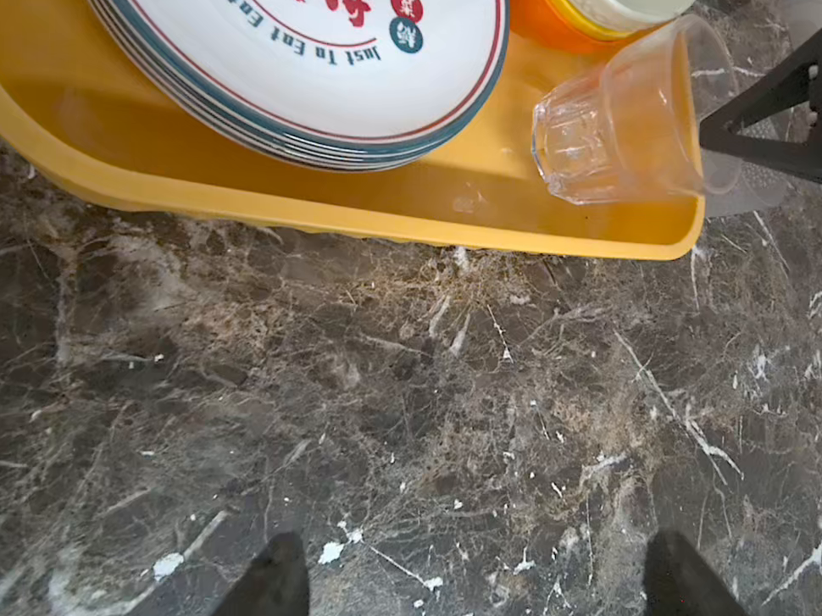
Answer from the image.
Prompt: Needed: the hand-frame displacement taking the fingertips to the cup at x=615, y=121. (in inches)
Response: 2.7 to the right, 0.6 up and 8.0 forward

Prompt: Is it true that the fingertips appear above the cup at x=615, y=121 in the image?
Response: no

